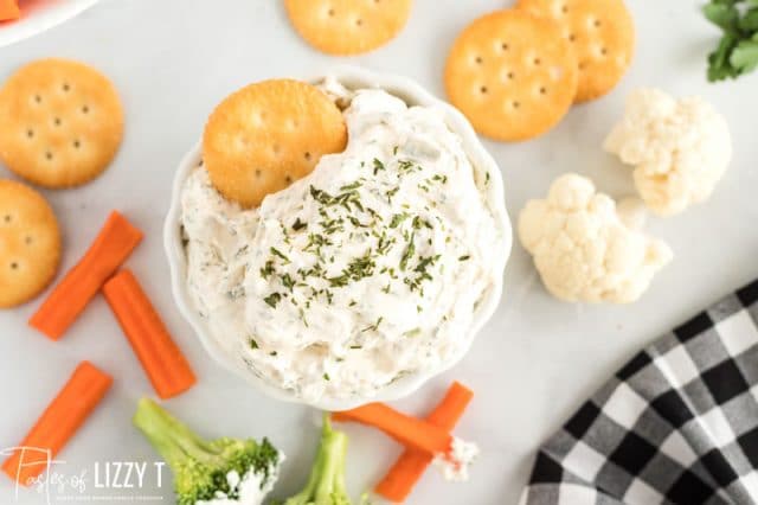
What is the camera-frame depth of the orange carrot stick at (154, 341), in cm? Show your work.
Opposite edges: (116, 273), (180, 394)
Actual size across the line of sight ≈ 5.2 cm
Apparent size = √((180 - 116)² + (394 - 273)²) = 137 px
Focal length ≈ 1260 px
Distance from the camera = focal length · actual size / apparent size = 1260 · 5.2 / 137 = 47.8 cm
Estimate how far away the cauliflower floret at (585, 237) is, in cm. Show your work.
Opposite edges: (552, 182), (636, 299)
Actual size across the line of sight ≈ 5.5 cm
Apparent size = √((636 - 552)² + (299 - 182)²) = 144 px
Distance from the camera = focal length · actual size / apparent size = 1260 · 5.5 / 144 = 48.1 cm
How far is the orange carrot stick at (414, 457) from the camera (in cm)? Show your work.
Opposite edges: (466, 386), (385, 499)
Actual size across the line of sight ≈ 5.4 cm
Apparent size = √((466 - 385)² + (499 - 386)²) = 139 px
Distance from the camera = focal length · actual size / apparent size = 1260 · 5.4 / 139 = 48.9 cm
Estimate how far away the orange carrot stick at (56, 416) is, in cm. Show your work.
Opposite edges: (100, 369), (13, 481)
Actual size across the line of sight ≈ 5.4 cm
Apparent size = √((100 - 13)² + (481 - 369)²) = 142 px
Distance from the camera = focal length · actual size / apparent size = 1260 · 5.4 / 142 = 47.9 cm
